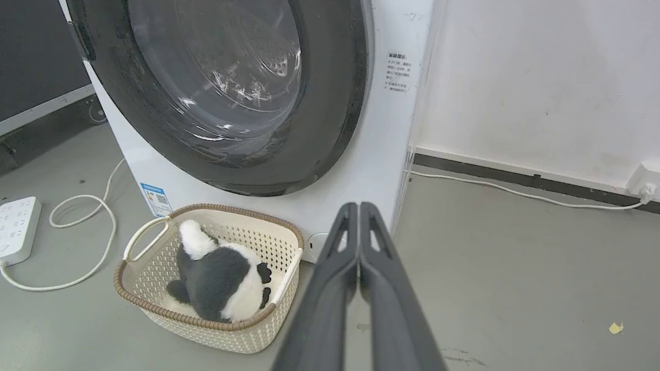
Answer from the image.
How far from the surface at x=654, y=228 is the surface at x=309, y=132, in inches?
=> 42.0 in.
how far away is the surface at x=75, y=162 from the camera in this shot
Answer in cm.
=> 109.1 cm.
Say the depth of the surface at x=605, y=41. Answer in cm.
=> 70.1 cm.
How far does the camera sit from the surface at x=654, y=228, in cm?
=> 79.8 cm.
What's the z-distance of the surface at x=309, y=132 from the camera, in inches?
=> 17.8 in.
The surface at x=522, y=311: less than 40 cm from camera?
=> No.
